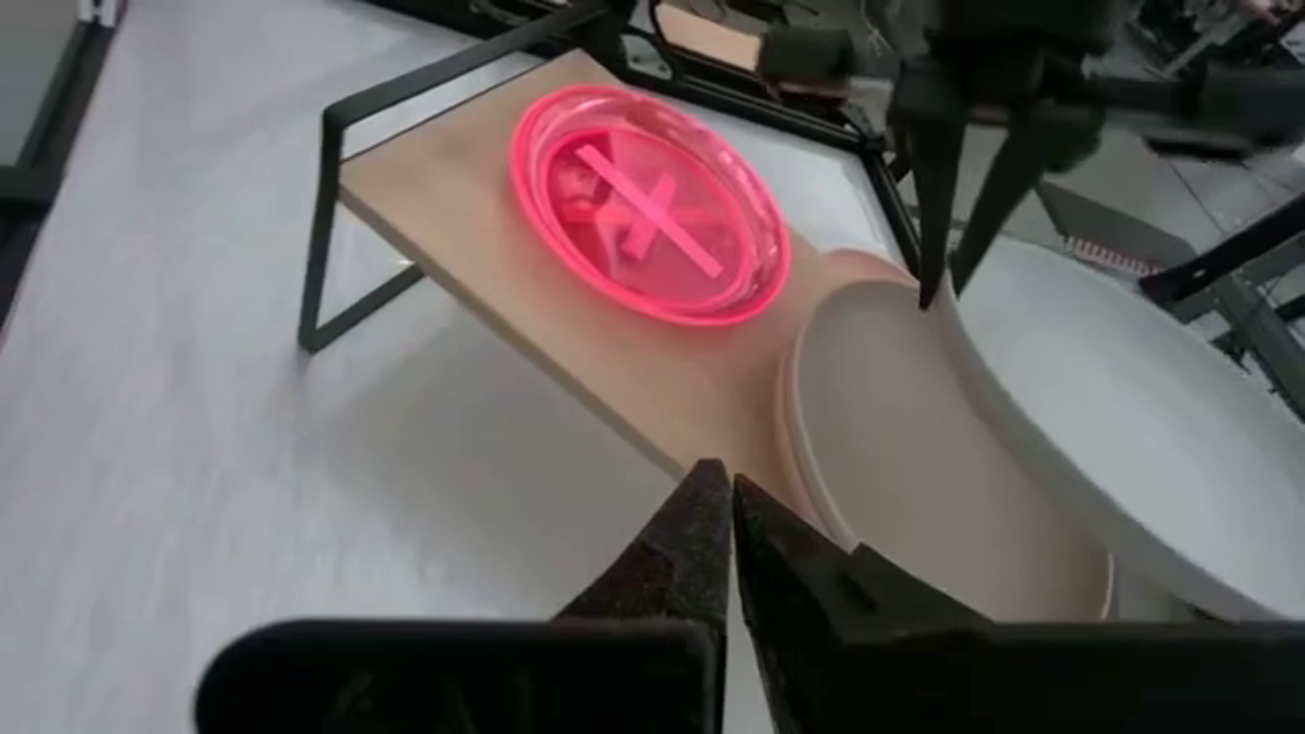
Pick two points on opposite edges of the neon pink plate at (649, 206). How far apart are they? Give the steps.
Actual size ~ 15.6 cm
Edge pixels: (520, 121), (778, 293)
Size in pixels = sqrt((778 - 520)**2 + (293 - 121)**2) = 310 px
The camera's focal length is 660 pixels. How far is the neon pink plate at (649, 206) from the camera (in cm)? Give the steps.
Distance from the camera = focal length * actual size / size in pixels = 660 * 15.6 / 310 = 33.2 cm
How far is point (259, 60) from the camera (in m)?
0.47
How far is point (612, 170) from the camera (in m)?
0.35
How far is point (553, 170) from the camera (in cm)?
33.1
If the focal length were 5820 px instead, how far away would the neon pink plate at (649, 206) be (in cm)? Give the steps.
Distance from the camera = focal length * actual size / size in pixels = 5820 * 15.6 / 310 = 292.9 cm
